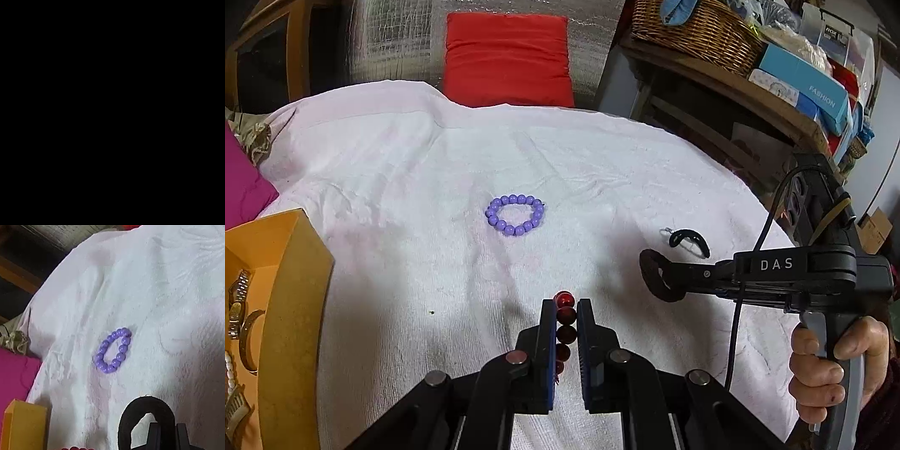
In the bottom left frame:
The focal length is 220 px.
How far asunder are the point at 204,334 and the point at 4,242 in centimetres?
103.3

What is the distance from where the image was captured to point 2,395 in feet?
1.876

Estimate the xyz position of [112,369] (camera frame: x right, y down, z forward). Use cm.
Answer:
(0.0, 3.6, 24.8)

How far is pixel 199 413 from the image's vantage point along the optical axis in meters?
0.139

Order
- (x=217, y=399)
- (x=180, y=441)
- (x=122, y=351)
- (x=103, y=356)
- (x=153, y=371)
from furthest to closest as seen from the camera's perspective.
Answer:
1. (x=103, y=356)
2. (x=122, y=351)
3. (x=153, y=371)
4. (x=217, y=399)
5. (x=180, y=441)

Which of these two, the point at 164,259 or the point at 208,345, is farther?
the point at 164,259

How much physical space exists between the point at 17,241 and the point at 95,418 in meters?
0.989

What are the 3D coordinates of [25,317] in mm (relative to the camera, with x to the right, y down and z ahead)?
(-312, -77, 739)

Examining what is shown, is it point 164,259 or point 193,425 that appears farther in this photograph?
point 164,259

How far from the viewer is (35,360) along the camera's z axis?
633mm

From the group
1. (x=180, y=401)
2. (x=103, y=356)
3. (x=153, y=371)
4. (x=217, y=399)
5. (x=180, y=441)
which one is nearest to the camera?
(x=180, y=441)

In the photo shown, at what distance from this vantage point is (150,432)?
10.5cm

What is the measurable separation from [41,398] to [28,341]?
0.339 m

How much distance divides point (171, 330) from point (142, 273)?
0.154 metres

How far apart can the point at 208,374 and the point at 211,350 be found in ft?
0.065

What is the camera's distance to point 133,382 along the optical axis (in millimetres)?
215

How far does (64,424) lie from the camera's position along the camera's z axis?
311 millimetres

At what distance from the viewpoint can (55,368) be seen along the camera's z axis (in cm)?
43.1

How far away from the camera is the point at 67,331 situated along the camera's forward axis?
20.31 inches

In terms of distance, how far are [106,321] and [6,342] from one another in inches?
24.27

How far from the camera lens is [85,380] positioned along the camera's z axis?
307mm

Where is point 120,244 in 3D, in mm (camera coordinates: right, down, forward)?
(9, -231, 508)

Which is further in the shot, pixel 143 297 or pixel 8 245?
pixel 8 245
